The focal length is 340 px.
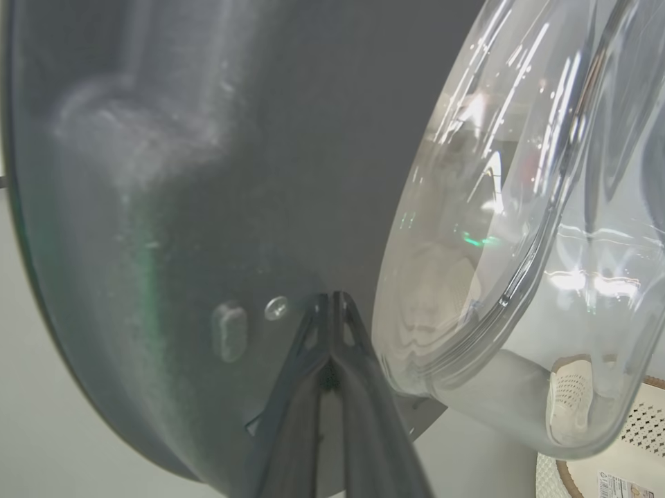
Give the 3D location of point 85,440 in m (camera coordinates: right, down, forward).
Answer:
(-0.383, 0.297, 0.527)

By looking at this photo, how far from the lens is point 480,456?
50.0 centimetres

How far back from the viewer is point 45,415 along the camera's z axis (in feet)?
1.842

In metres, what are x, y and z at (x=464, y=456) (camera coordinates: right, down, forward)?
(0.194, 0.307, 0.500)

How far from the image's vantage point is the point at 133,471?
492 millimetres

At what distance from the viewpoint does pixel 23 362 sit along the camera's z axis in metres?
0.645

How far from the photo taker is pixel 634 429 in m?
0.488

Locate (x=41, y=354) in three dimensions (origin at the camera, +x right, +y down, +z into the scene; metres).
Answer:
(-0.567, 0.206, 0.660)

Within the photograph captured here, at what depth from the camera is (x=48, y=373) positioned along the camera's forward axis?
62.9cm

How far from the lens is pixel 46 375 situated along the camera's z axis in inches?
24.57

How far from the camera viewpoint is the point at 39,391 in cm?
59.9

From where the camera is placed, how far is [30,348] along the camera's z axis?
2.199 ft
